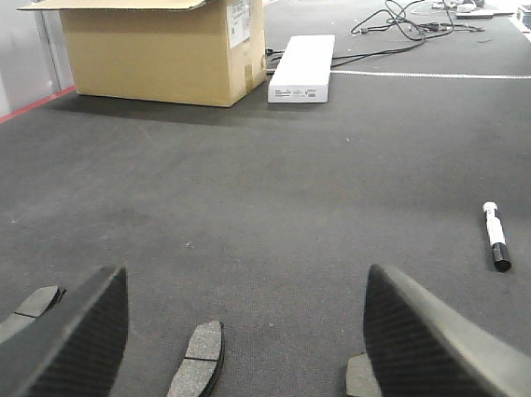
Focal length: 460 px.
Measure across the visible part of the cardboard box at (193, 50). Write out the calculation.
Actual span ~ 50.5 cm
Edges: (69, 52), (264, 50)
Span in pixels = sqrt((264 - 69)**2 + (52 - 50)**2) = 195 px
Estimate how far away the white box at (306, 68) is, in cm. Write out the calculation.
Actual span ~ 13.6 cm
Edges: (276, 68), (329, 68)
Span in pixels = 329 - 276 = 53 px
Distance from the camera = focal length * actual span / span in pixels = 460 * 13.6 / 53 = 118.0 cm
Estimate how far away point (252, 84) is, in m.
1.198
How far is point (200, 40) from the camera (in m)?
1.038
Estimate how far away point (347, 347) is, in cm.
45.0
